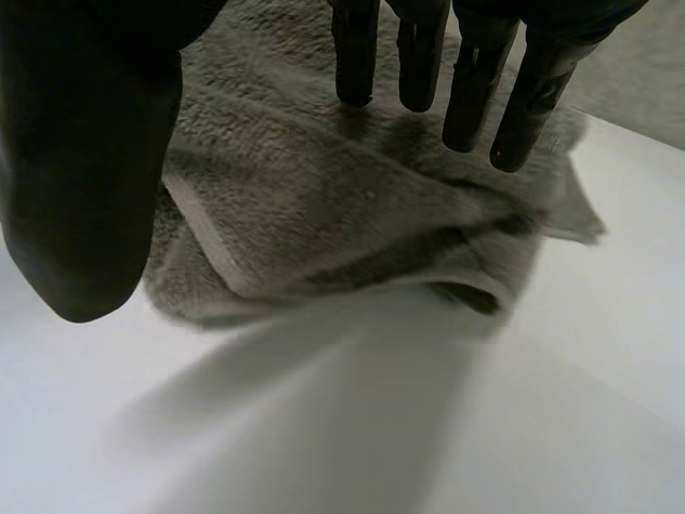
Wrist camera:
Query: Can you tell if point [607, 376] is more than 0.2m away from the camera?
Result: yes
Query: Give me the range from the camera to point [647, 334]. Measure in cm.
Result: Point [647, 334] sits about 36.1cm away.
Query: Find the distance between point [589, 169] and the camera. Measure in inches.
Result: 19.6in from the camera.
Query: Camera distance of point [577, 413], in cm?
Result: Approximately 31.1cm.
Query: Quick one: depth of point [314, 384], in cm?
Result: That's 30.5cm.
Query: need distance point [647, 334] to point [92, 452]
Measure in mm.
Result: ~431mm
